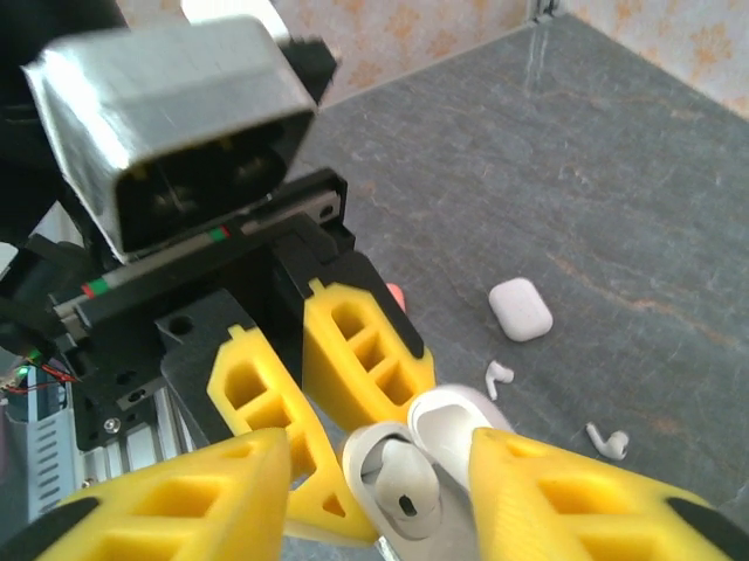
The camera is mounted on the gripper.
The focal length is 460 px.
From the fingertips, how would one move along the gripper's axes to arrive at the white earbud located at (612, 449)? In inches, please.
7.1in to the right, 7.9in down, 7.4in forward.

